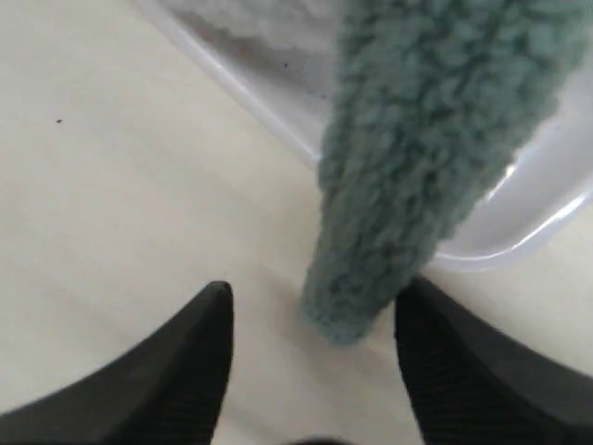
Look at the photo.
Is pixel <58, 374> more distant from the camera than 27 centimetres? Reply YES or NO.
NO

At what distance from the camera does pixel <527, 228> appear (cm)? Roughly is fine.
~16 centimetres

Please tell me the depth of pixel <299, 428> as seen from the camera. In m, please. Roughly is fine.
~0.18 metres

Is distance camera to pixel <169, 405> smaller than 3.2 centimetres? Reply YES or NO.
NO

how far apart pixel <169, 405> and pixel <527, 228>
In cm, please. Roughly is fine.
~13 centimetres

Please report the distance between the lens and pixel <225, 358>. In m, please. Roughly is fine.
~0.11 metres

